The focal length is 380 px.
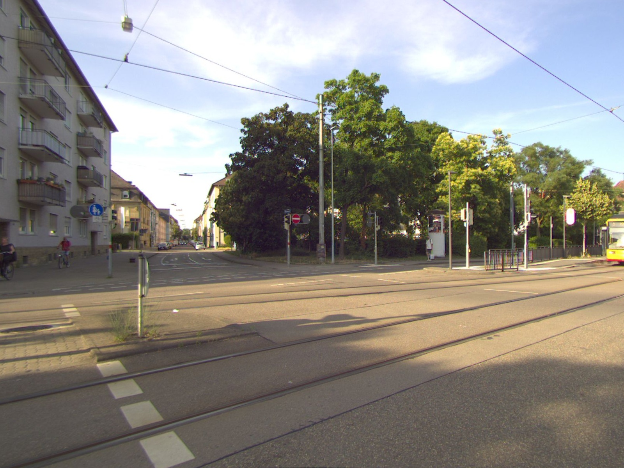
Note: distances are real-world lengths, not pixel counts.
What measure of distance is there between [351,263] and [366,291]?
1298 centimetres

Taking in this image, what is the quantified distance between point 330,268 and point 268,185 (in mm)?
13924

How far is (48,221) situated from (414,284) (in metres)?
28.0

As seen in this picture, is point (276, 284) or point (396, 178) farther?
point (396, 178)

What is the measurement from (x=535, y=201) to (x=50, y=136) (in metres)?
51.5

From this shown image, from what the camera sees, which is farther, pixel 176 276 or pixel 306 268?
pixel 306 268

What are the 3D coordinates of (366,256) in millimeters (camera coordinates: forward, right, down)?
(28547, 4082, 1566)

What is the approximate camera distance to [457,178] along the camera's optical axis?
36.8 m

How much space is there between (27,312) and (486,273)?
15.3 m

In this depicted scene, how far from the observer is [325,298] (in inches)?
368

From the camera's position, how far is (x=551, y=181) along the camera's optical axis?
47100 millimetres

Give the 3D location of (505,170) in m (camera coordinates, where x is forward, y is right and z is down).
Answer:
(37.67, 19.03, -6.00)

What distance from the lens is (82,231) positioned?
37850 millimetres

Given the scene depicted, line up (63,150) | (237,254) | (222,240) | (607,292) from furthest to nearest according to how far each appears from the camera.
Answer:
(222,240) > (237,254) > (63,150) > (607,292)

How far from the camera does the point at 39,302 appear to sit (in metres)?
9.35

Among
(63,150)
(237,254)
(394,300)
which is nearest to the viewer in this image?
(394,300)

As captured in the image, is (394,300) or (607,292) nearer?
(394,300)

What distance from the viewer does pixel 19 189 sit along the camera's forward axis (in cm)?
2260

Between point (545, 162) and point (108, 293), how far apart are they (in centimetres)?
5443

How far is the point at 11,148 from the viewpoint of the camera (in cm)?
2228

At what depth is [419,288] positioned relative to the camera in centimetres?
1114

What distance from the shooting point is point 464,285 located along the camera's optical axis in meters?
11.7

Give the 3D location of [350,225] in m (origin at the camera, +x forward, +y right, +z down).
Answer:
(41.58, 4.17, -0.87)
